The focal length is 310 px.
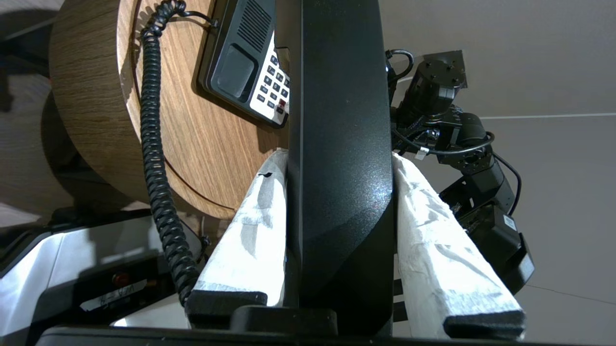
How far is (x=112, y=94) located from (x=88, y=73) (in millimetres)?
38

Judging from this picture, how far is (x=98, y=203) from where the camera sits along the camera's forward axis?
0.85 meters

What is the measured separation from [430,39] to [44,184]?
0.97 metres

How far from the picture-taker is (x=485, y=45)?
705mm

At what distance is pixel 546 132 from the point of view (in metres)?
0.83

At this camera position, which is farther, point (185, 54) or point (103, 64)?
point (185, 54)

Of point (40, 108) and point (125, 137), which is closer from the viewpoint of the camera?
point (125, 137)

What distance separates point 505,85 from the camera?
79.9 cm

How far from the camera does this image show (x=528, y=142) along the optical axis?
0.85 metres

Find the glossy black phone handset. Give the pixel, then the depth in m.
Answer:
(337,143), 0.098 m

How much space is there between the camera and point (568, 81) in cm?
75.2

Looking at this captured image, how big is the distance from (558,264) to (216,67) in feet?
2.98

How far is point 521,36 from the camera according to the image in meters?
0.67

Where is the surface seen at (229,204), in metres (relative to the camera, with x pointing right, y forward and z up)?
(-0.108, 0.425, -0.038)

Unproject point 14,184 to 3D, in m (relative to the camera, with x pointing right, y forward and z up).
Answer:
(-0.666, 0.700, -0.016)

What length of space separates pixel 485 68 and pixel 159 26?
0.75m

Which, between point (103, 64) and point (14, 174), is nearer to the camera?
point (103, 64)

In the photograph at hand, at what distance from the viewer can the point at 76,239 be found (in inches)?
21.09
